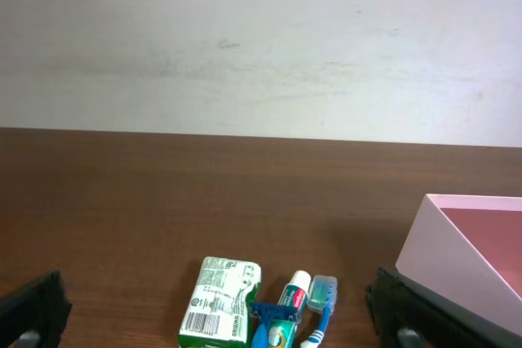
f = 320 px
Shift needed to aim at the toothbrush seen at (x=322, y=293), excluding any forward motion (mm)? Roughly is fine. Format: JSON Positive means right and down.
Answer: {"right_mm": 93, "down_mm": 149}
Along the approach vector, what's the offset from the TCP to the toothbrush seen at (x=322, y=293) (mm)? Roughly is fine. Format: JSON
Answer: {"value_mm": 137}
